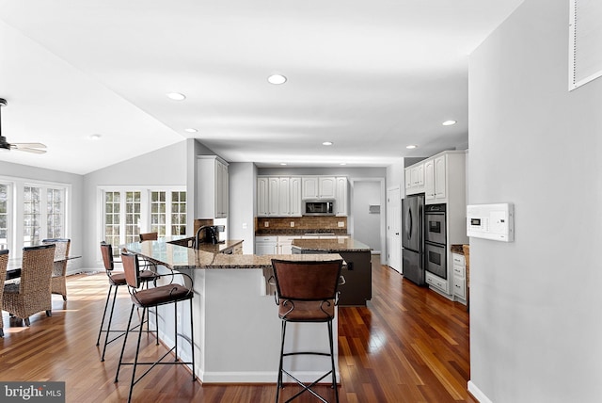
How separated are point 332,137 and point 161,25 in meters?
3.40

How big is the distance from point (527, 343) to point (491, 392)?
576mm

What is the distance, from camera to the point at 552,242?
64.7 inches

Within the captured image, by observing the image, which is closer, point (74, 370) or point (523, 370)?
point (523, 370)

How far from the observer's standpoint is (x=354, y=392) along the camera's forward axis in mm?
2451

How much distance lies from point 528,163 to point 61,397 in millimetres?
3483

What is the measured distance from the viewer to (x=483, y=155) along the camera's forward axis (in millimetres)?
2295

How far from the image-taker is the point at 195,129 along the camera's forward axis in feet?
15.2

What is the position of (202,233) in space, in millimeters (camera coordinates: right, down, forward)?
(-1639, 526, 5520)

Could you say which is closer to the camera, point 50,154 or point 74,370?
point 74,370

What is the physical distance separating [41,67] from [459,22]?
12.6 ft

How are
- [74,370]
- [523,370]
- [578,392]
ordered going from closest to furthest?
[578,392] → [523,370] → [74,370]

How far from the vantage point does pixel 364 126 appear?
455 centimetres

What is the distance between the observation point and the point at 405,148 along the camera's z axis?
19.9 feet

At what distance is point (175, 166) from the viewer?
7.36 metres

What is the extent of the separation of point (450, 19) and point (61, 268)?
5602mm

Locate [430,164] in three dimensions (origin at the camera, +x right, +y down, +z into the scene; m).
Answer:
(2.20, -0.63, 5.62)

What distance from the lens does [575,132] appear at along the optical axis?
1518 mm

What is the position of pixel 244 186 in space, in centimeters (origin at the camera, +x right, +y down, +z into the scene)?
(-129, -33, 752)

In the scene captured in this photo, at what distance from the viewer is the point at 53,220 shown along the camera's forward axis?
6.73m

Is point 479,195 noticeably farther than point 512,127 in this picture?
Yes

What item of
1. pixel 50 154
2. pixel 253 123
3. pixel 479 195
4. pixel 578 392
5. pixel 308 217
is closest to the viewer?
pixel 578 392

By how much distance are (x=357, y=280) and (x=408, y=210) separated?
7.61 feet
